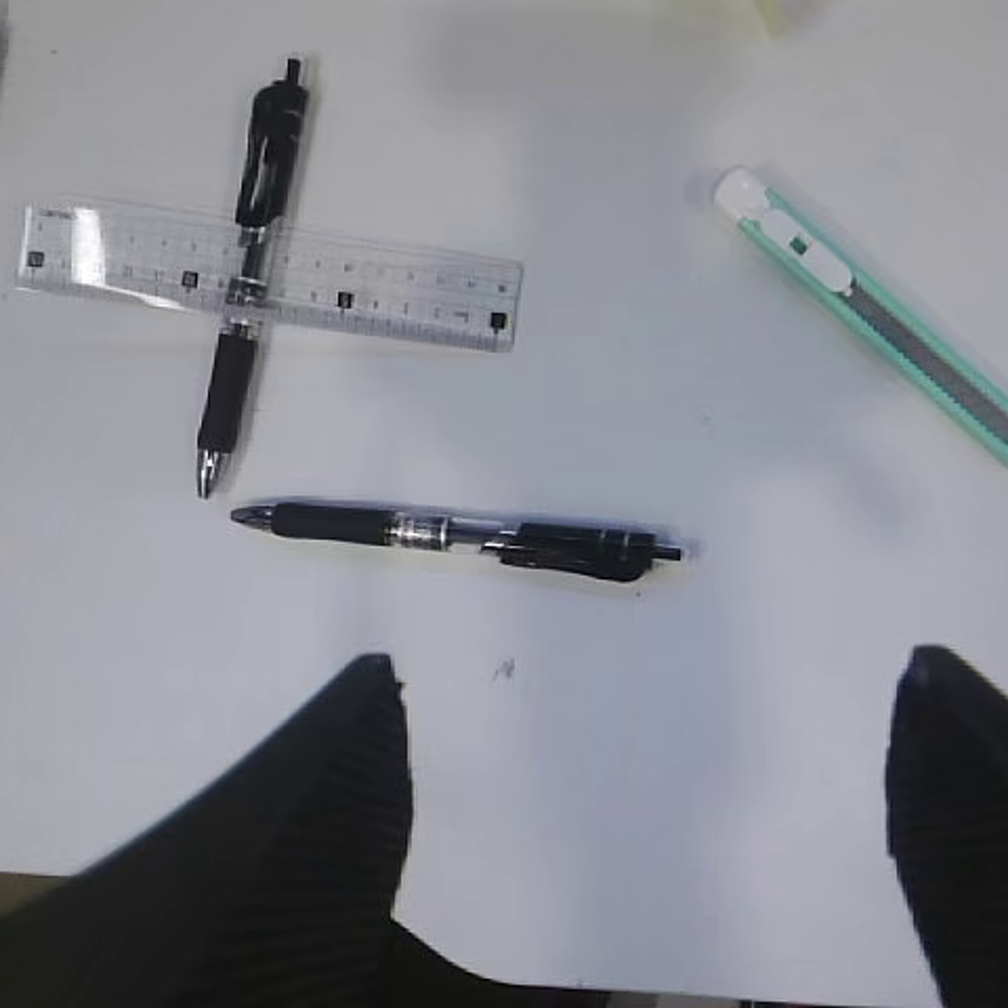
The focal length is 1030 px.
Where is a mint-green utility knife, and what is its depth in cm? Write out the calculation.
Location: (883, 316)
Opposite edges: (863, 339), (898, 300)
Size in pixels = sqrt((898 - 863)^2 + (339 - 300)^2) = 52 px
True size: about 1.6 cm
Depth = focal length * true size / size in pixels = 1030 * 1.6 / 52 = 31.7 cm
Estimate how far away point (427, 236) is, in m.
0.340
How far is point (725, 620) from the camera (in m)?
0.322
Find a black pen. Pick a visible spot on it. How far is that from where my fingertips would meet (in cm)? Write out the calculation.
Where the fingertips would meet: at (641, 680), depth: about 12.1 cm
Black pen: at (456, 538), depth: about 32.6 cm
Ahead = object depth - fingertip depth = 32.6 - 12.1 = 20.5 cm
Right of the fingertips: about -6.0 cm
Down from the fingertips: about -0.2 cm
Distance = sqrt(ahead^2 + right^2 + down^2) = sqrt(20.5^2 + (-6.0)^2 + (-0.2)^2) = 21.4 cm
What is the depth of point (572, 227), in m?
0.334
